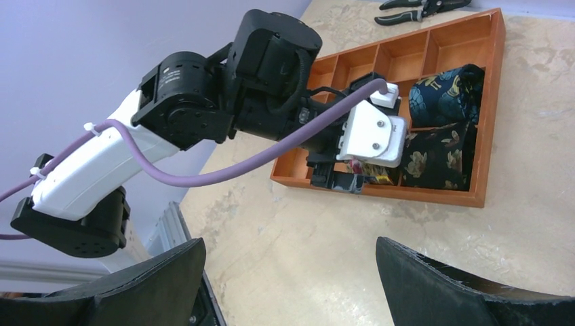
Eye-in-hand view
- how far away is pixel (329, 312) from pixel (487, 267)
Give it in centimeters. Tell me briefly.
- Between pixel (487, 267) and pixel (329, 312), the distance is 22.5 cm.
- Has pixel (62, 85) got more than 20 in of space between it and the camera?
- yes
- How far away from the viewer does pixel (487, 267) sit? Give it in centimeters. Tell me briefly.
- From the viewpoint of this photo, pixel (487, 267) is 33.5 cm away.
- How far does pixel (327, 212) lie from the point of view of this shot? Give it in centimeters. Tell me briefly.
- Pixel (327, 212) has a depth from the camera of 51.2 cm.
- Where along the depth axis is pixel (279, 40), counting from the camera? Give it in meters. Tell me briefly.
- Pixel (279, 40) is at a depth of 0.239 m.
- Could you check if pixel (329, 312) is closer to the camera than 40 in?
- yes
